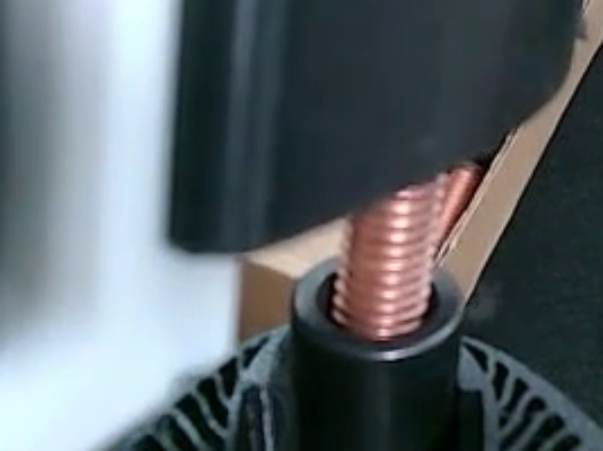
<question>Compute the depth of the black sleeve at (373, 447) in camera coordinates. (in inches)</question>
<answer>4.5</answer>
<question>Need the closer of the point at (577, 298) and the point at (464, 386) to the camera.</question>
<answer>point at (464, 386)</answer>
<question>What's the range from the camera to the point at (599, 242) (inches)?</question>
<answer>10.8</answer>
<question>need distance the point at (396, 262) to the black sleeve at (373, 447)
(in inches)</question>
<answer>0.9</answer>
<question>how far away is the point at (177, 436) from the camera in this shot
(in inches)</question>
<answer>4.4</answer>
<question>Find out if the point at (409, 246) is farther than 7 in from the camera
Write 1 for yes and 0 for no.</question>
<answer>0</answer>
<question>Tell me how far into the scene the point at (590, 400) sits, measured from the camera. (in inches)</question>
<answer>9.6</answer>
